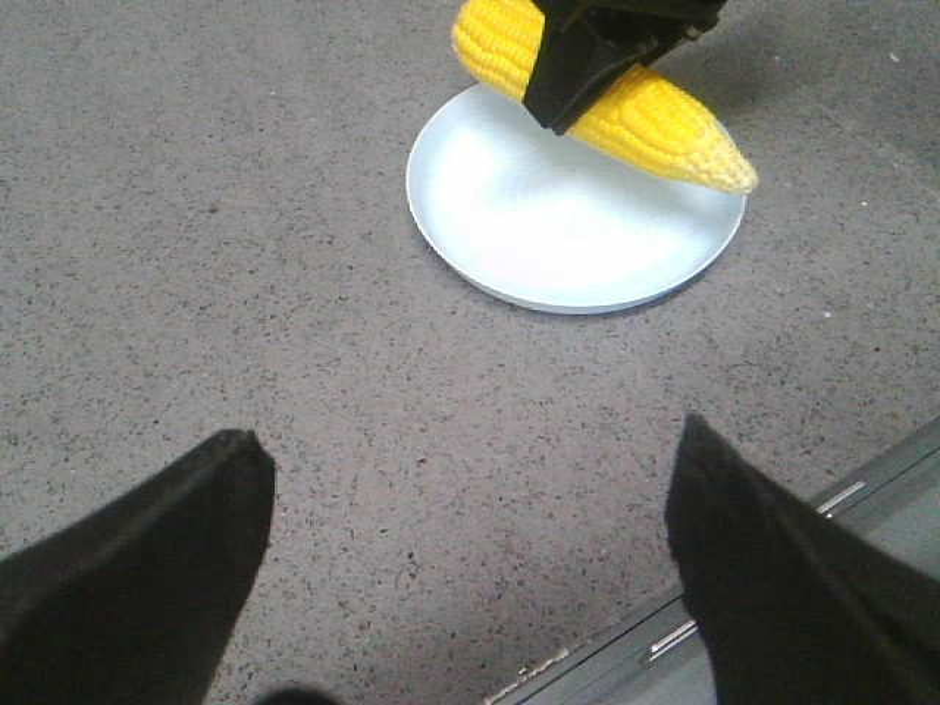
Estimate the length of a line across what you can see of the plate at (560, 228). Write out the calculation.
Actual span ~ 16.6 cm
Opposite edges: (410, 156), (692, 277)
Span in pixels = sqrt((692 - 410)**2 + (277 - 156)**2) = 307 px
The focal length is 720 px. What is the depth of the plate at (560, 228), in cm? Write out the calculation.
Depth = focal length * actual span / span in pixels = 720 * 16.6 / 307 = 38.9 cm
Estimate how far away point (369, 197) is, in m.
0.41
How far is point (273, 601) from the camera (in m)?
0.29
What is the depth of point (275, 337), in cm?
36.3
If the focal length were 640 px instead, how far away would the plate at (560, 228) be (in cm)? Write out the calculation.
Depth = focal length * actual span / span in pixels = 640 * 16.6 / 307 = 34.6 cm
